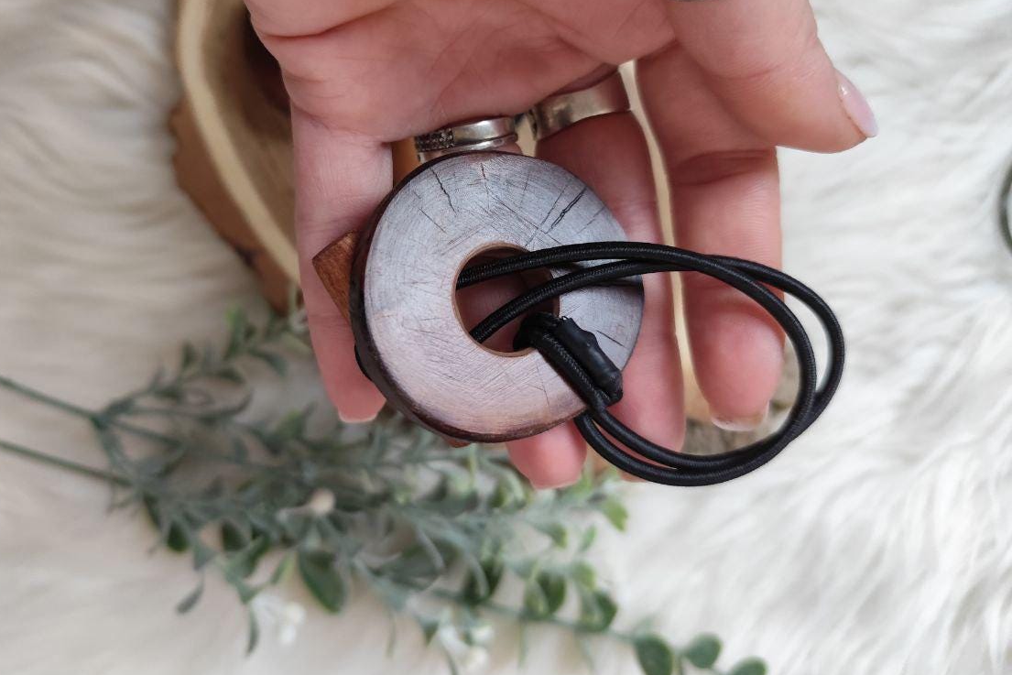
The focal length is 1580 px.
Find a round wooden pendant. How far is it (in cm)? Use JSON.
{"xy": [429, 311], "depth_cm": 22.7}
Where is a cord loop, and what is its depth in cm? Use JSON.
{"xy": [608, 389], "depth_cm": 22.6}
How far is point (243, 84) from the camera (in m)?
0.288
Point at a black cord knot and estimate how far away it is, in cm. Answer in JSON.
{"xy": [572, 357], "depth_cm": 22.7}
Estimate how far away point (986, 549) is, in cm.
29.1
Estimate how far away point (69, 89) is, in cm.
28.3
